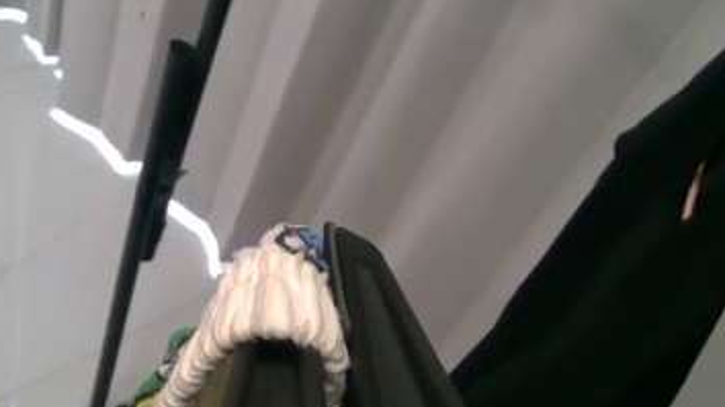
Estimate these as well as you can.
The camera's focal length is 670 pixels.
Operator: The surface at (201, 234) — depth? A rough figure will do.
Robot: 142 cm
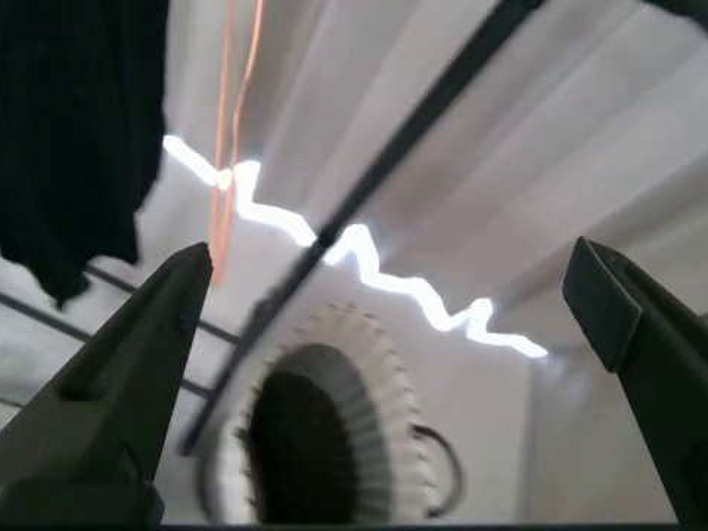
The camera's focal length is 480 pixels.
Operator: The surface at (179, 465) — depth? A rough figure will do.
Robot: 101 cm
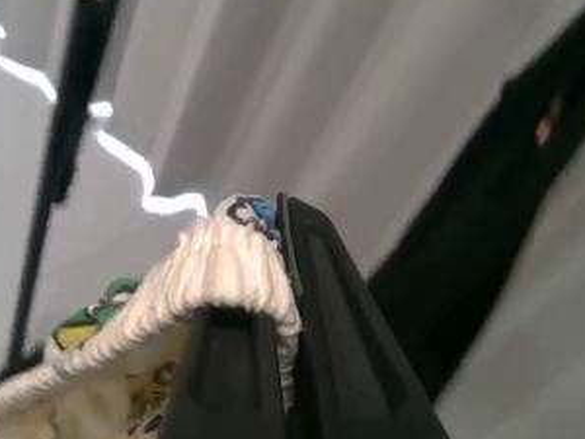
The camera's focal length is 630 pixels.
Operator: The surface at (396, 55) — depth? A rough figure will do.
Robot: 98 cm
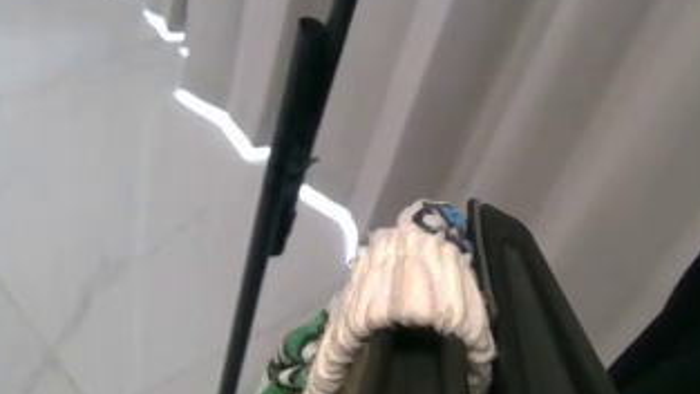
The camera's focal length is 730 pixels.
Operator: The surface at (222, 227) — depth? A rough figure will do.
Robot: 141 cm
